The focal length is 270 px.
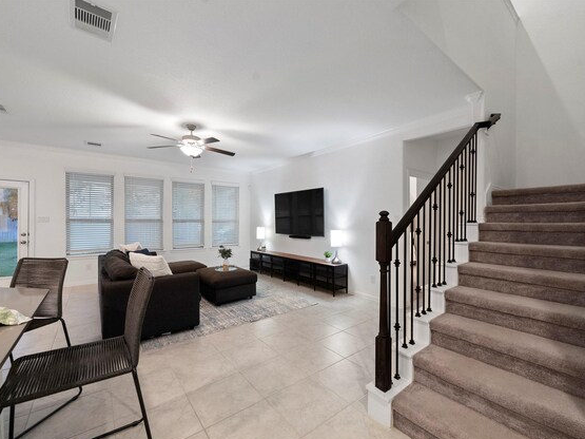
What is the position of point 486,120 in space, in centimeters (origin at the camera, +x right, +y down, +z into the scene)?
(226, -114, 297)

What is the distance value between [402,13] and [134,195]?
631 cm

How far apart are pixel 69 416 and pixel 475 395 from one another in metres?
2.64

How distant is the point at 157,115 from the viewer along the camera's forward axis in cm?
375

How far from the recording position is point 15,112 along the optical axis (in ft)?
12.4

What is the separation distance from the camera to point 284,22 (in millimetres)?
2026

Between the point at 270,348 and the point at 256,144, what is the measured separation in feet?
12.0

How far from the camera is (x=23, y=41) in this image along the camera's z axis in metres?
2.31

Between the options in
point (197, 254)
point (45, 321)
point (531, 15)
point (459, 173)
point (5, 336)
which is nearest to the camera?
point (5, 336)

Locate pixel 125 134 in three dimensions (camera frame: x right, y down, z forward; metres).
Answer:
(-2.76, -1.42, 4.61)

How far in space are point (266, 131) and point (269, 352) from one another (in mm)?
3267

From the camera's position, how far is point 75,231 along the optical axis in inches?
226

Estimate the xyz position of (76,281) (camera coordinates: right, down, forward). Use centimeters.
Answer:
(-438, 126, 567)

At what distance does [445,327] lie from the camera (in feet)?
5.98

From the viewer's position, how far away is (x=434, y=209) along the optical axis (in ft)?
6.99

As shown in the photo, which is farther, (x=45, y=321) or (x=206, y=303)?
(x=206, y=303)

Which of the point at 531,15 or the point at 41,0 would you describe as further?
the point at 531,15

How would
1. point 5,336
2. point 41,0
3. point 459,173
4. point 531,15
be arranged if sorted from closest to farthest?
1. point 5,336
2. point 41,0
3. point 459,173
4. point 531,15

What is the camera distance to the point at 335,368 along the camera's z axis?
7.76ft

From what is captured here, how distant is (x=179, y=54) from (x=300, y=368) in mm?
3006

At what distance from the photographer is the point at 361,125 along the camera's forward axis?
4040mm

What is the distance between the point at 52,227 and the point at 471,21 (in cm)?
746

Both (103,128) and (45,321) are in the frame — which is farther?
(103,128)
